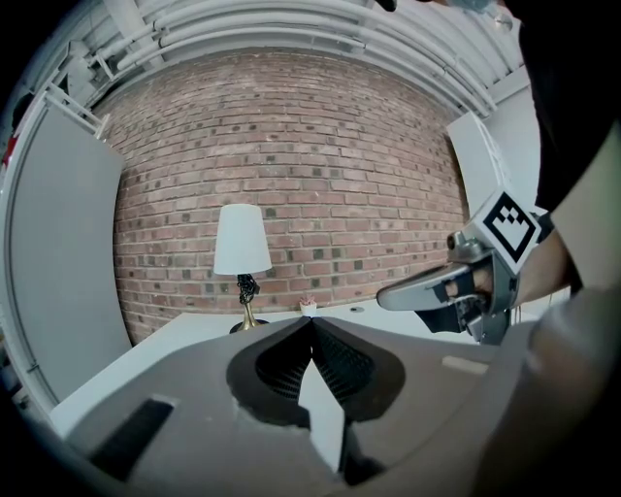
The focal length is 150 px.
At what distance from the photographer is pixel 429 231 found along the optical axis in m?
0.720

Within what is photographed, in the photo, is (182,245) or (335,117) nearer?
(182,245)

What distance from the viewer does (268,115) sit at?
1.806 feet

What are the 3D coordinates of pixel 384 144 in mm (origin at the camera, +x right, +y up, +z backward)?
(410, 574, -669)

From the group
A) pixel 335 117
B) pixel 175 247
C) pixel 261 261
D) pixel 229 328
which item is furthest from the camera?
pixel 335 117

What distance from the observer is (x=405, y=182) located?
688 mm

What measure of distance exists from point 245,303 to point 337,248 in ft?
1.331

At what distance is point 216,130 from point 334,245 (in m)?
0.766

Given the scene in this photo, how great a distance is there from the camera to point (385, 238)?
25.87 inches

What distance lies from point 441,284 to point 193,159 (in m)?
0.862

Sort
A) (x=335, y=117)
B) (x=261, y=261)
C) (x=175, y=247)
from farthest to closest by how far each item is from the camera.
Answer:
(x=335, y=117) → (x=175, y=247) → (x=261, y=261)

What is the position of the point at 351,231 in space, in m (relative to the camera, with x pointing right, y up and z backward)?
(0.177, 0.067, -0.623)

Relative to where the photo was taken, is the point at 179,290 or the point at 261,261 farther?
the point at 179,290

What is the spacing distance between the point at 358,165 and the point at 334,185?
0.587ft

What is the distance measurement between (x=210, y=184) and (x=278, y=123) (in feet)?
1.384

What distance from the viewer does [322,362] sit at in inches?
3.47

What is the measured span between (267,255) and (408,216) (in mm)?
731

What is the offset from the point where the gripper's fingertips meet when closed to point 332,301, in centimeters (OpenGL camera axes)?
(8.3, -18.2, -49.6)

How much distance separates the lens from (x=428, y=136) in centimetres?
75.6

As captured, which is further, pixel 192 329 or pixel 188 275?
pixel 188 275

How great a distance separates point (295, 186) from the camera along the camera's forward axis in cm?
57.7

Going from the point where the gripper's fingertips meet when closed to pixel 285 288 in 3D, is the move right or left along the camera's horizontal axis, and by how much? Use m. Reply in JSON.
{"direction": "left", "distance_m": 0.110}

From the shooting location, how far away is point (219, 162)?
0.515m

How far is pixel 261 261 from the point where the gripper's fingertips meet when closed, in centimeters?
27.9

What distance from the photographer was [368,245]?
639 mm

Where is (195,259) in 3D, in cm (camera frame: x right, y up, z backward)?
(-46.6, -5.1, -50.0)

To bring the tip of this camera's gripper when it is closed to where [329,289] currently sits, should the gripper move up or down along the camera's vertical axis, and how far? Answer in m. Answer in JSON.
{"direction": "down", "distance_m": 0.128}
